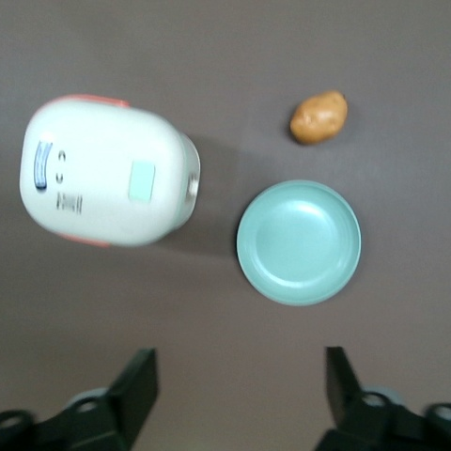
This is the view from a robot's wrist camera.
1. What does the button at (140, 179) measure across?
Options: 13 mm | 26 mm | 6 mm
26 mm
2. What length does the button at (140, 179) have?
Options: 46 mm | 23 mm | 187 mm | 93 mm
46 mm
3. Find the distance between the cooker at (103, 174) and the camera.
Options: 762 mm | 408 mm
408 mm
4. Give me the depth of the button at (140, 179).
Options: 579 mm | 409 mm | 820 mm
409 mm
